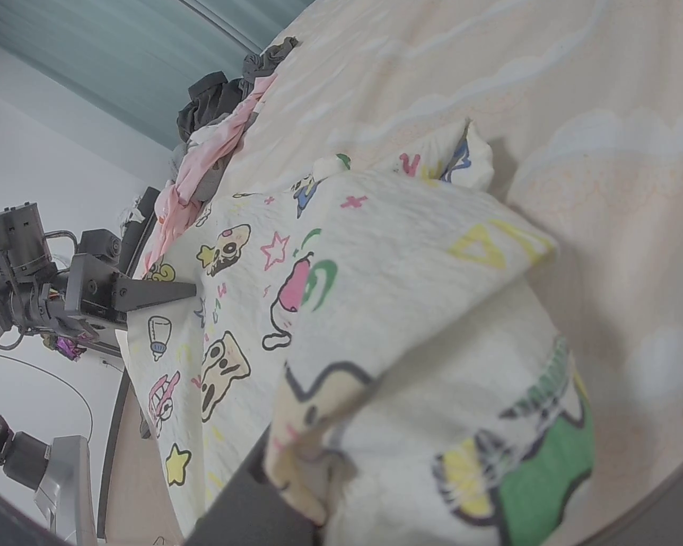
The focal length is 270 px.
what is distance of point (375, 47) to the camera
In cm, please. Round it. 22 cm.
what is distance of point (112, 295) to the camera
In cm, please. Round it. 19 cm.
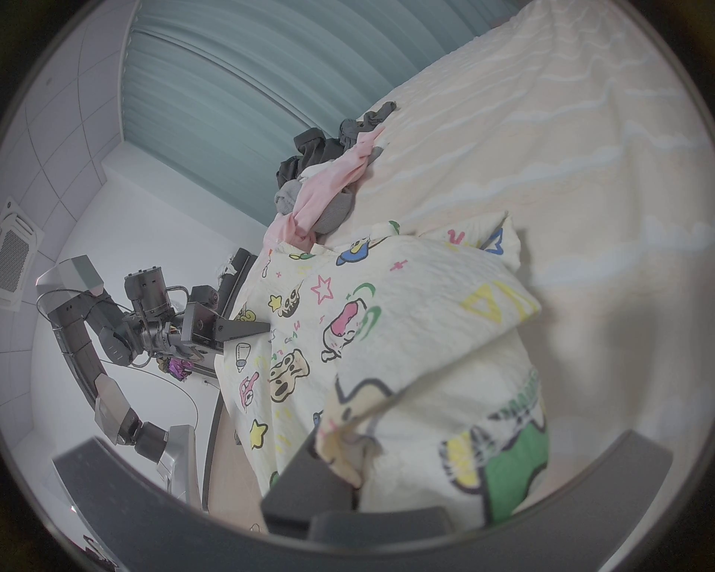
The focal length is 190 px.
what is distance of point (208, 180) to the camera
In cm, please. Round it. 179 cm.
what is distance of point (197, 336) to the camera
In cm, please. Round it. 18 cm.
